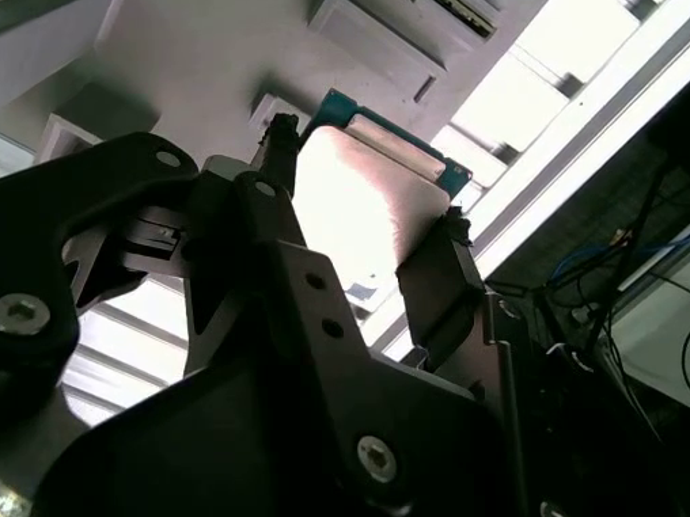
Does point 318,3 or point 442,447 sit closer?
point 442,447

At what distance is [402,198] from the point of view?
141 millimetres

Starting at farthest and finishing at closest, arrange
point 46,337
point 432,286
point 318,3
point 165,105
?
point 165,105 > point 318,3 > point 432,286 > point 46,337

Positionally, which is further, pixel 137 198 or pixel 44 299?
pixel 137 198

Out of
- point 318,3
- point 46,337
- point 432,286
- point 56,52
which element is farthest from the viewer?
point 318,3

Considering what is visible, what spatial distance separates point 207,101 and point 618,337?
1.308 meters

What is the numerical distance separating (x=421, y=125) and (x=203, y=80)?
3.83 inches

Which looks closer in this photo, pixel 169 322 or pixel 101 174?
pixel 101 174

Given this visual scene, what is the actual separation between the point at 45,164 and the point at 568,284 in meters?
1.343

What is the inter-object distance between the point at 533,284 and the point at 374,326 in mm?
1154

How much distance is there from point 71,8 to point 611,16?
20.7 centimetres

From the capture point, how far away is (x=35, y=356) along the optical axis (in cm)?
6.0

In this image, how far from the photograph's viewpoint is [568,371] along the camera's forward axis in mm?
108

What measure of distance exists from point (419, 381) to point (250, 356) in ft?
0.092

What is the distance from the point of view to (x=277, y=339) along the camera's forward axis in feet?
0.255

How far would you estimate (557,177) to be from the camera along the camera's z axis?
0.264m

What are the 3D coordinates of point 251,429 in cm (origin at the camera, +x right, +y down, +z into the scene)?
(-1.2, 2.2, 6.9)

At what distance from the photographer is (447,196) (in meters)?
0.142

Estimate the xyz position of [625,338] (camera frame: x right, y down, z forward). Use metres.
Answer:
(0.660, 0.188, 1.304)

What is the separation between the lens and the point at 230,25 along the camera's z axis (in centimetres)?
21.2

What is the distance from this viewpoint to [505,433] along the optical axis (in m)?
0.081

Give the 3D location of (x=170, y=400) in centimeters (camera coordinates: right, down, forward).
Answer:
(-2.2, 1.8, 6.7)

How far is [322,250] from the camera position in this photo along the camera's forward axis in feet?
0.487
